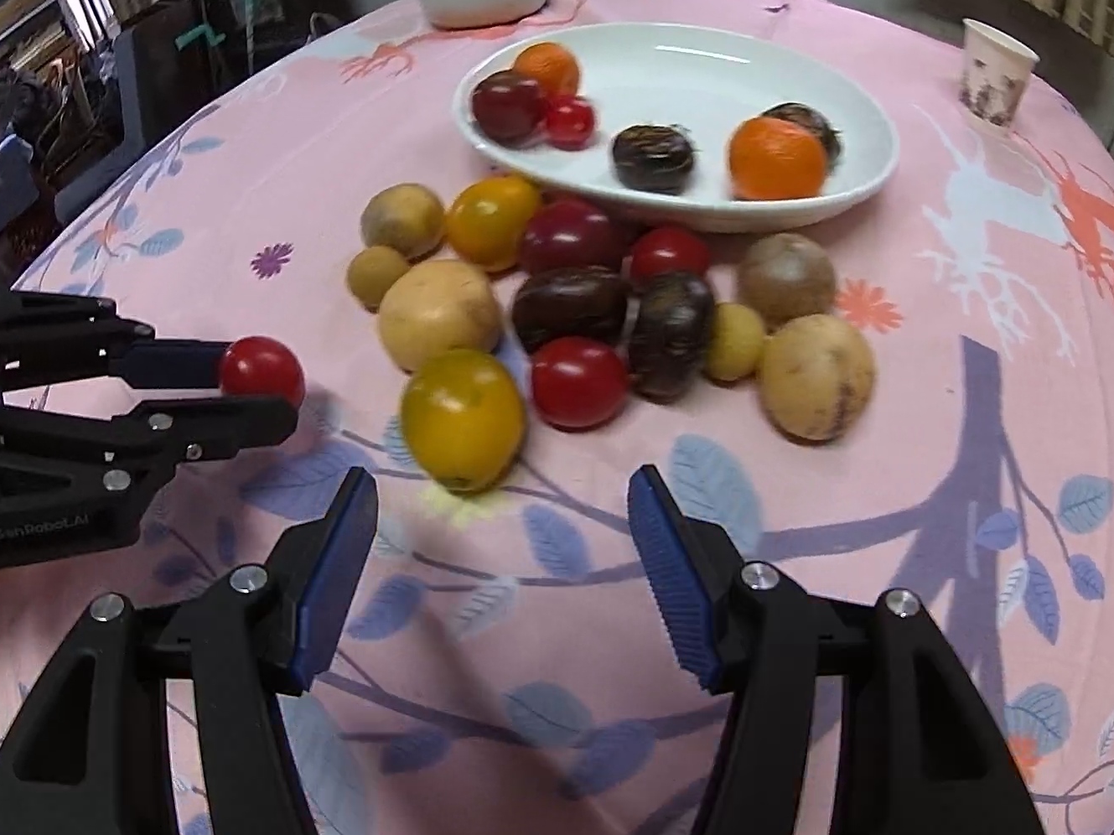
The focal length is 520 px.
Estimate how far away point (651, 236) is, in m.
0.187
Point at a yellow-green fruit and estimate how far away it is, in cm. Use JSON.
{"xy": [738, 330], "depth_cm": 15.9}
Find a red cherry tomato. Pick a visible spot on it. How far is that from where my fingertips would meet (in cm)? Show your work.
Where the fingertips would meet: pixel (510, 488), depth ≈ 12.9 cm
Red cherry tomato: pixel (579, 379), depth ≈ 15.6 cm
Forward = object depth − fingertip depth = 15.6 − 12.9 = 2.7 cm
Right of the fingertips ≈ 2.1 cm
Down from the fingertips ≈ -2.7 cm
Straight-line distance = √(forward² + right² + down²) = √(2.7² + 2.1² + (-2.7)²) = 4.4 cm
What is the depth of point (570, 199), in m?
0.194
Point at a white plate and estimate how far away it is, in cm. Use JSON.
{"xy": [701, 80], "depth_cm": 30.3}
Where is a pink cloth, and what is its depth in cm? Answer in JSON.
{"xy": [505, 716], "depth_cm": 11.4}
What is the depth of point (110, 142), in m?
2.416
